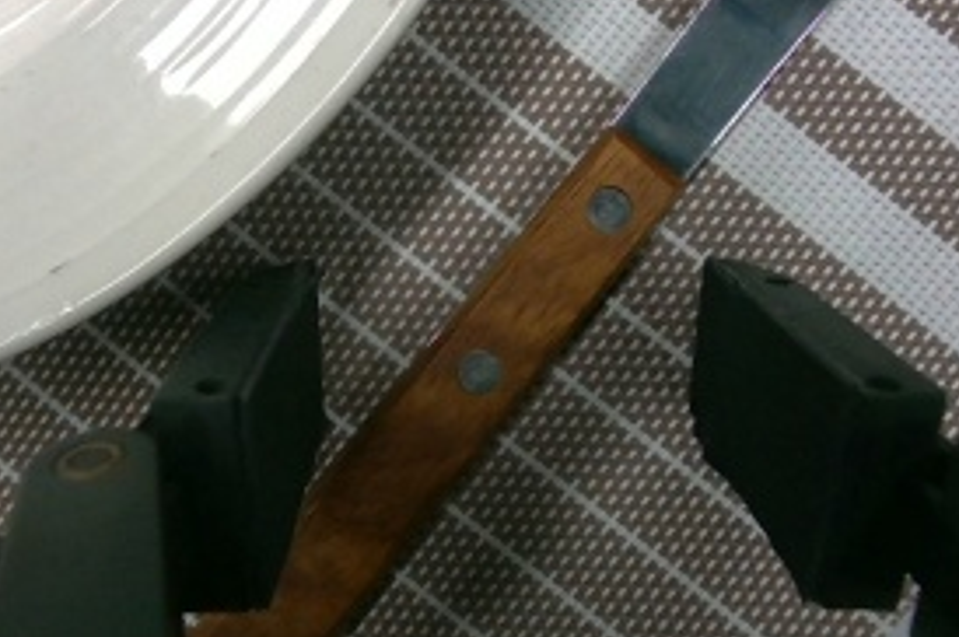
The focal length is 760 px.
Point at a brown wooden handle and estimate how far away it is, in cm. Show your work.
Pixel: (383, 488)
Edges: (393, 392), (474, 459)
Size in pixels = √((474 - 393)² + (459 - 392)²) = 105 px
Actual size ≈ 1.4 cm
Depth = focal length · actual size / size in pixels = 760 · 1.4 / 105 = 10.1 cm
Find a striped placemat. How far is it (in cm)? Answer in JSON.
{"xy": [950, 173], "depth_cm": 10.9}
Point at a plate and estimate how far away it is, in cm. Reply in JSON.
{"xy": [43, 40], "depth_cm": 9.8}
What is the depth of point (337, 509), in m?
0.104
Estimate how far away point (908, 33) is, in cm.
10.8
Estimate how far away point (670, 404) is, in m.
0.112
